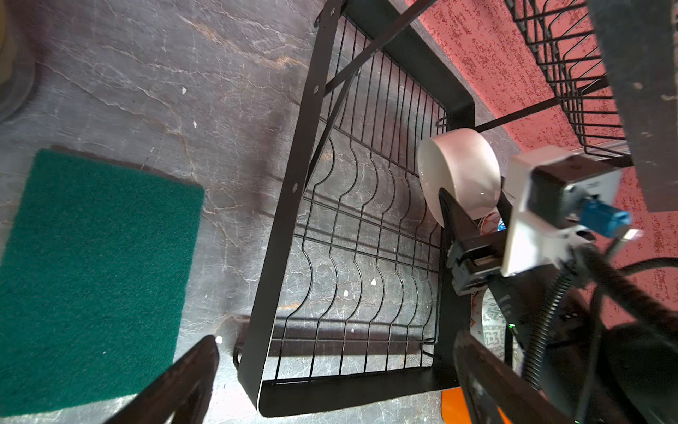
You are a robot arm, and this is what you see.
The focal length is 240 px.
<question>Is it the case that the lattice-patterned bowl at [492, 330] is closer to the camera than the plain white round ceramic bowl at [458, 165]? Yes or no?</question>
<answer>No.</answer>
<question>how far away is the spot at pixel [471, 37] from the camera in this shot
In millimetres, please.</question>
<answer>Around 496 millimetres.</answer>
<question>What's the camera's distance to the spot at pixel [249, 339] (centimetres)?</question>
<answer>Around 18.9 centimetres.</answer>
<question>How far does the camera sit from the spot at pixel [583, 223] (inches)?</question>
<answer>Maybe 5.3 inches.</answer>
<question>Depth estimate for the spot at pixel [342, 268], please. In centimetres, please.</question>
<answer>About 29.4 centimetres from the camera.</answer>
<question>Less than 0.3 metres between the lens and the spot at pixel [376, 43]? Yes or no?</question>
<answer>Yes.</answer>
